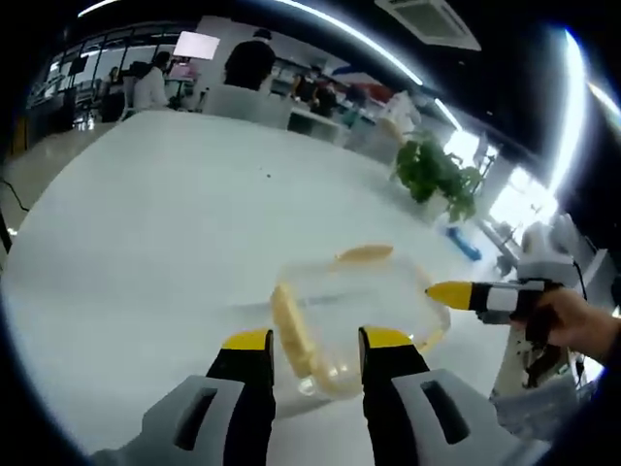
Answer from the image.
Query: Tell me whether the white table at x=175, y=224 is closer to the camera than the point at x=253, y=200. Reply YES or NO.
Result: YES
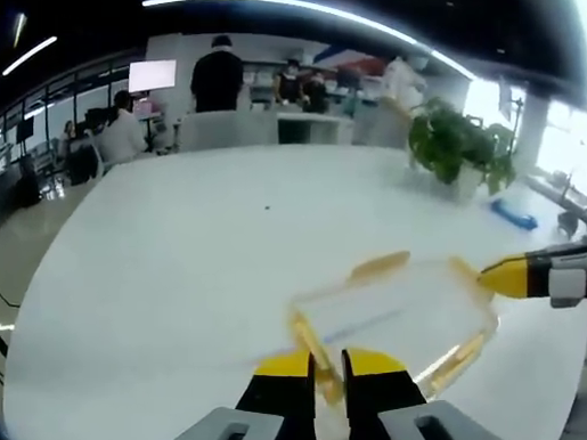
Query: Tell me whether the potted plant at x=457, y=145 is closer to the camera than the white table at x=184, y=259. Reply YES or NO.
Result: NO
